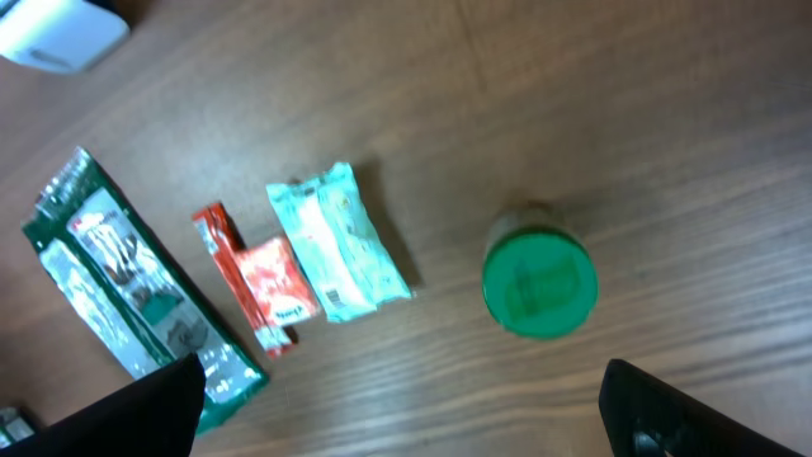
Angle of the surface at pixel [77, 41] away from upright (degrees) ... 9
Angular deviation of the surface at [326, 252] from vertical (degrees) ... 79
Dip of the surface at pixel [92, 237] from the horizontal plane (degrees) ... 7
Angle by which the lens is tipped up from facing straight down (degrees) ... 20
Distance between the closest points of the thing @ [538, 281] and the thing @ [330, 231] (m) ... 0.073
